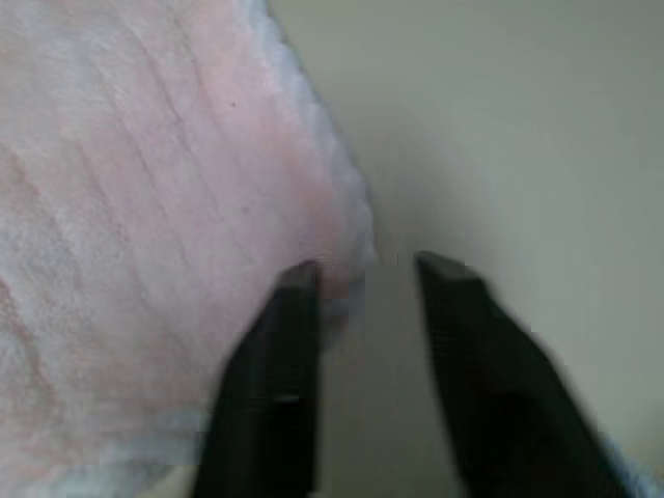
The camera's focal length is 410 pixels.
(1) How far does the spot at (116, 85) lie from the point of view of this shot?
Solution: 4.6 inches
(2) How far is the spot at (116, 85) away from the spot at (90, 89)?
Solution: 0.3 inches
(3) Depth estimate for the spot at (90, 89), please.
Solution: 4.5 inches
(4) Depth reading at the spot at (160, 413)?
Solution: 3.2 inches
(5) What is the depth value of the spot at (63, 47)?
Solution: 4.7 inches
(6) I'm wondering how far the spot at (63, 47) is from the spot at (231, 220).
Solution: 2.9 inches
